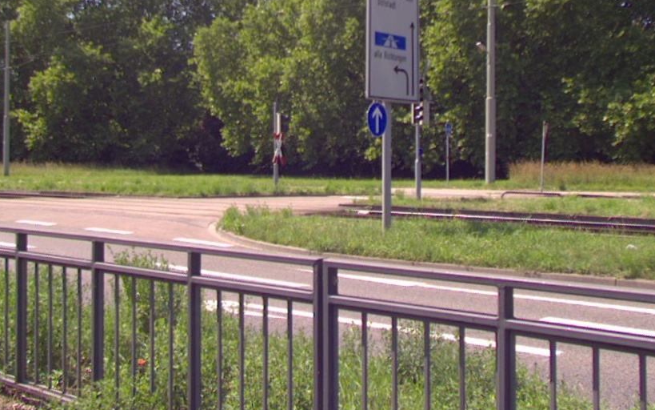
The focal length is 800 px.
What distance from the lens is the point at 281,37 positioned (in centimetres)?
5325

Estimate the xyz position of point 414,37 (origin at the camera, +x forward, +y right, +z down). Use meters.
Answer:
(14.44, 1.56, -2.96)

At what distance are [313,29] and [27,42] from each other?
28558 millimetres

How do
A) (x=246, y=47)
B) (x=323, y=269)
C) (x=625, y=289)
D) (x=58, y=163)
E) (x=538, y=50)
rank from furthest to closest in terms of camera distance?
(x=58, y=163) > (x=246, y=47) > (x=538, y=50) > (x=323, y=269) > (x=625, y=289)

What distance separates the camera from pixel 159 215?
21.7 metres

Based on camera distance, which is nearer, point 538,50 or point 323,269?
point 323,269

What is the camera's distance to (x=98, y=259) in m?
12.4

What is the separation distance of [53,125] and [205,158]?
1298 centimetres

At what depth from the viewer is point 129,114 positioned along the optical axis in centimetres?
6214

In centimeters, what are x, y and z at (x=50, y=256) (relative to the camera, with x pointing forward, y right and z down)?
(1260, -445, 81)

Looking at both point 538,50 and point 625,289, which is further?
point 538,50

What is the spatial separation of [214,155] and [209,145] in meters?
1.25

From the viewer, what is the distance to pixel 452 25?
42.2 metres

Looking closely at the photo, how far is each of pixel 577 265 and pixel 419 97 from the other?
451 cm

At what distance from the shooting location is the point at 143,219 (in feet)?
65.3

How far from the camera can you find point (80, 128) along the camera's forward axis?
63.6m

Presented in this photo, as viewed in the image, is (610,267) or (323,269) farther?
(323,269)

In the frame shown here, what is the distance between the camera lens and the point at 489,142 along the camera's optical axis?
43.3m

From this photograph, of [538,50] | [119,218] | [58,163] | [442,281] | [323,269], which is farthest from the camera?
[58,163]

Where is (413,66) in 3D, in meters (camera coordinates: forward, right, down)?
(14.27, 1.53, -2.40)

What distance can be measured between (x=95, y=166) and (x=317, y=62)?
24697 mm

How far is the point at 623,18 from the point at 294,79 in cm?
1982

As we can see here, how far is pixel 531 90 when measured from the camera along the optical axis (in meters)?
43.5
